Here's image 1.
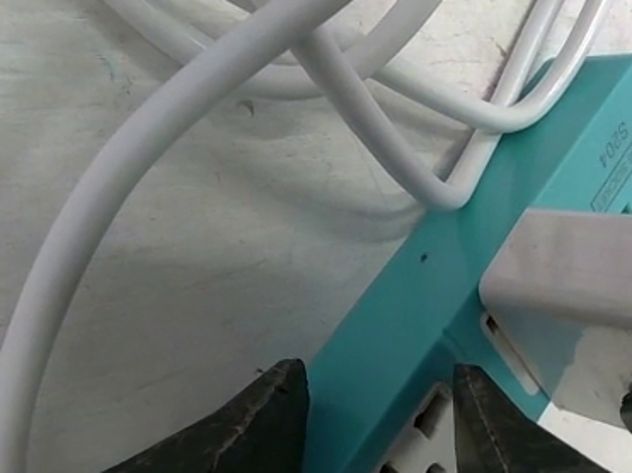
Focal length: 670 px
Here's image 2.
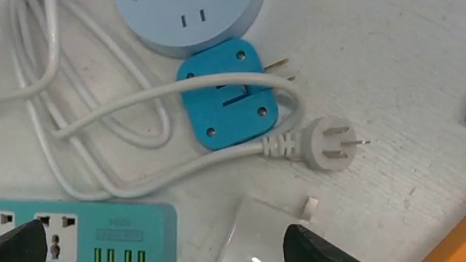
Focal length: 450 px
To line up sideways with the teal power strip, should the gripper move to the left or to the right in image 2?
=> left
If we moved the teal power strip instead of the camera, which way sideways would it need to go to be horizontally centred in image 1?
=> left
